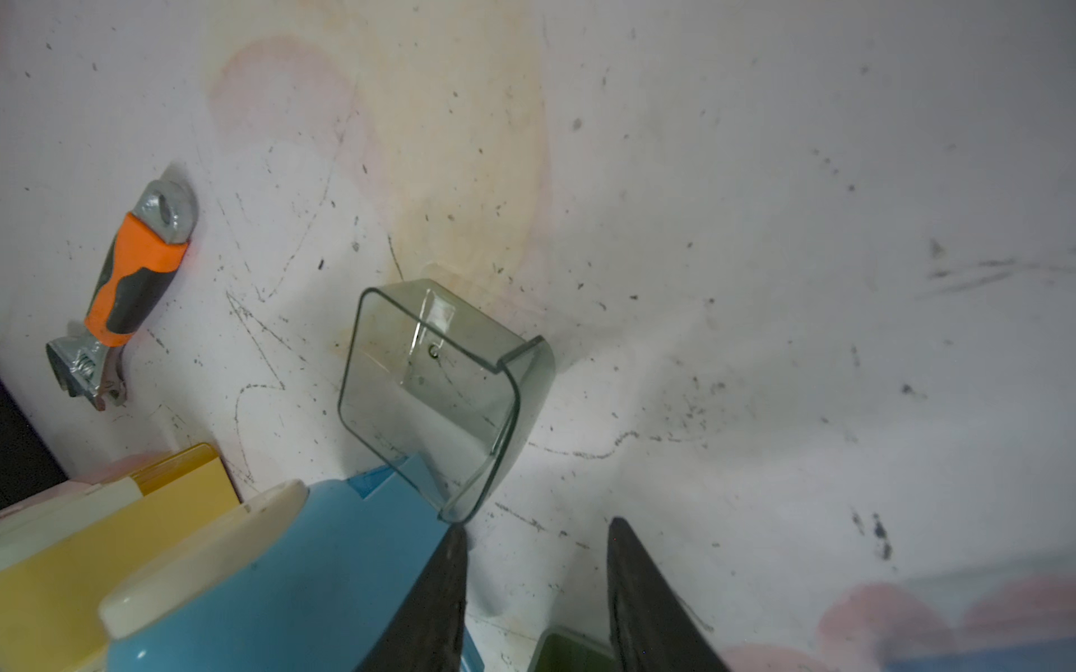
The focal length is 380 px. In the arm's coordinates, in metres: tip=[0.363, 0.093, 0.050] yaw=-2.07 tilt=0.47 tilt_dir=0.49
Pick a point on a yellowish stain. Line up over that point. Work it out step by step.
Yellowish stain: at (439, 64)
Spot straight below the gripper: (575, 467)
Gap right in the picture ≈ -0.044 m
Gap up in the picture ≈ 0.118 m
Picture right, in the arm's axes = (cos(yaw), sin(yaw)) = (cos(-2.07), sin(-2.07)) = (-0.479, -0.878)
Picture up, in the arm's axes = (-sin(yaw), cos(yaw)) = (0.878, -0.479)
Move = gap right × picture right + gap up × picture up = -0.044 × (-0.479, -0.878) + 0.118 × (0.878, -0.479) = (0.125, -0.018) m
New position = tip + move = (0.363, 0.093) + (0.125, -0.018) = (0.488, 0.075) m
Length of the move = √(0.125² + (-0.018)²) = 0.126 m
Lined up to begin with (within 0.02 m)? 0.126 ≥ 0.02, so no
